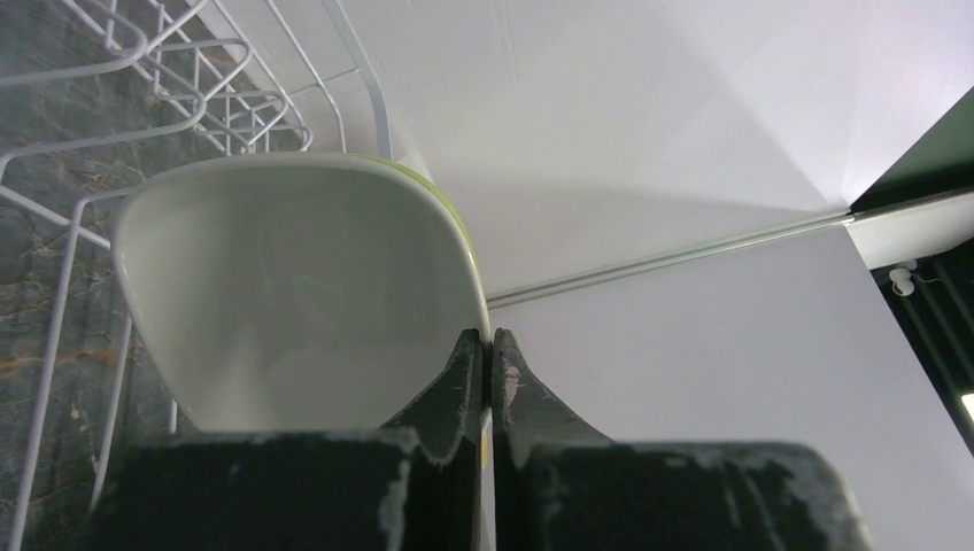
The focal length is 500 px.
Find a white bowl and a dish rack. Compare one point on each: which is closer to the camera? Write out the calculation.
White bowl: pixel (299, 278), depth: about 17.2 cm
Dish rack: pixel (234, 117), depth: about 37.2 cm
Compare the depths: 17.2 < 37.2
Closer: white bowl
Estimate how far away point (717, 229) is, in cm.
104.8
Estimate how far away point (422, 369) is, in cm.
17.3
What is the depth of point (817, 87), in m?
0.682
